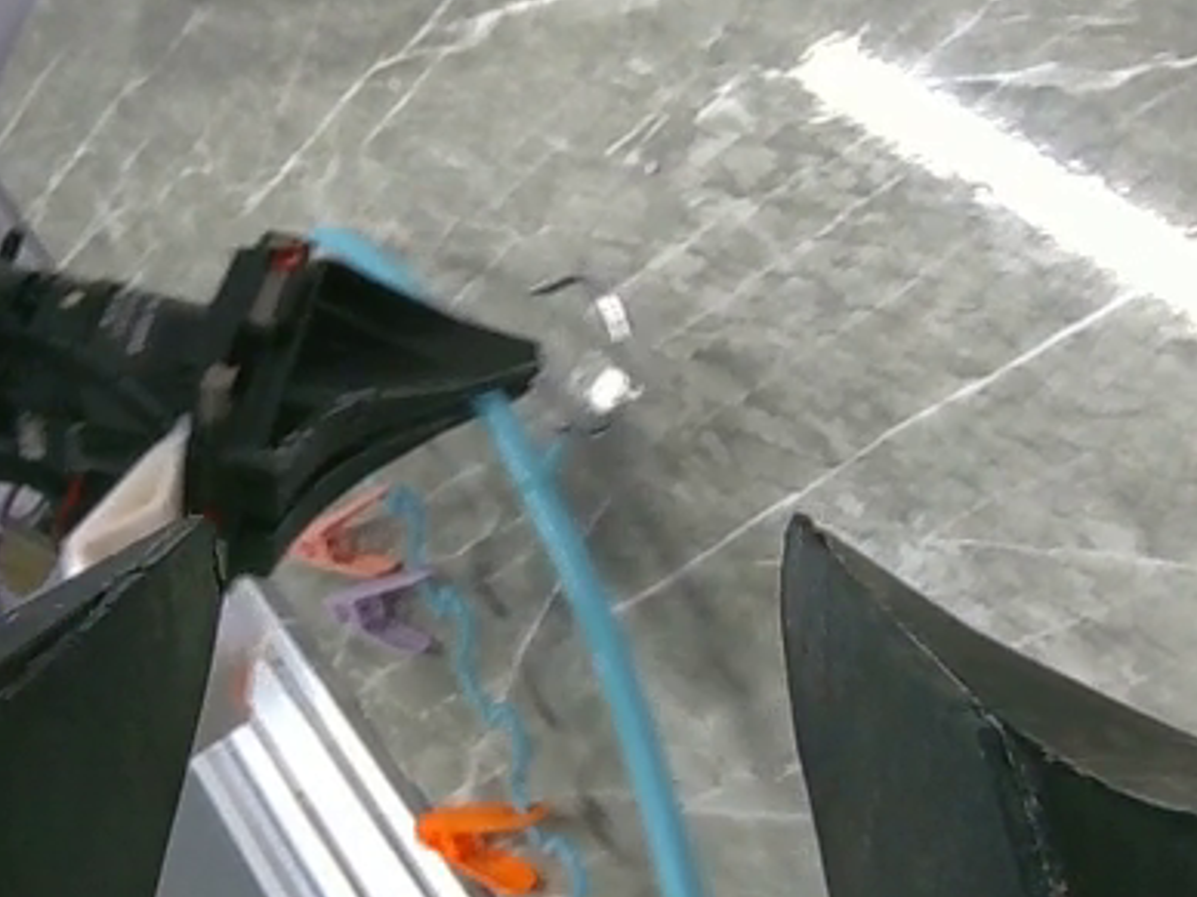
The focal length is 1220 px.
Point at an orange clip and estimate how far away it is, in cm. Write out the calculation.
Position in the image: (461, 830)
Endpoints: (478, 882), (481, 802)
Span in pixels = √((481 − 478)² + (882 − 802)²) = 80 px
Physical span ≈ 3.0 cm
Distance from the camera = focal length × physical span / span in pixels = 1220 × 3.0 / 80 = 45.8 cm
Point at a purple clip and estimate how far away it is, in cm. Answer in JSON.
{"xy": [371, 605], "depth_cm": 52.1}
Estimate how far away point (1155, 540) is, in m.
0.336
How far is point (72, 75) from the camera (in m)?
0.753
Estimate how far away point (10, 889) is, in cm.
9.3
